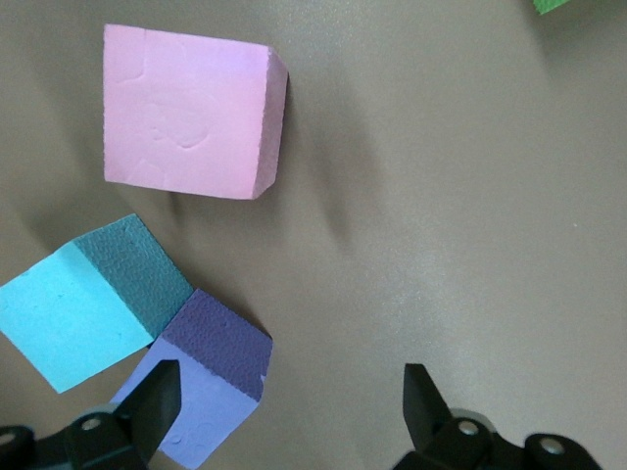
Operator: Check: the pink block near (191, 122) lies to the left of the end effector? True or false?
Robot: true
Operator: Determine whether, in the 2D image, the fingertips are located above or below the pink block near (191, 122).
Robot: below
